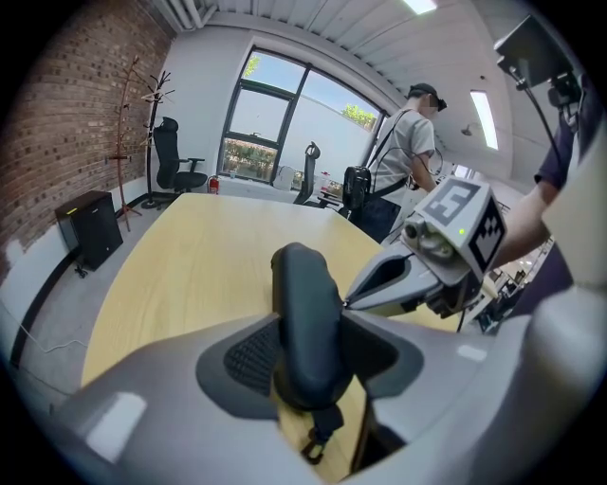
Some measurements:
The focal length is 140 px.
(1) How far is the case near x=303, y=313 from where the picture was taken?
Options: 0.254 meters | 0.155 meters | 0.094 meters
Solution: 0.094 meters
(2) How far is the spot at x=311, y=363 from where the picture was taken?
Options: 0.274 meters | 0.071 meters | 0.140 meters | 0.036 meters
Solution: 0.071 meters
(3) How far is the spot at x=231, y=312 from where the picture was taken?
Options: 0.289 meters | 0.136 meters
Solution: 0.136 meters
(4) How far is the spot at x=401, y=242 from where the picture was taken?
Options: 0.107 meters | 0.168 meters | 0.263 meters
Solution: 0.168 meters
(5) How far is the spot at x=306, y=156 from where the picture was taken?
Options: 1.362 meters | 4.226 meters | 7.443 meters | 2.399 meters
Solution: 1.362 meters
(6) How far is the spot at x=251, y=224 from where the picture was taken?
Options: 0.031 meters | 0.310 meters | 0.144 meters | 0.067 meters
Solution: 0.310 meters
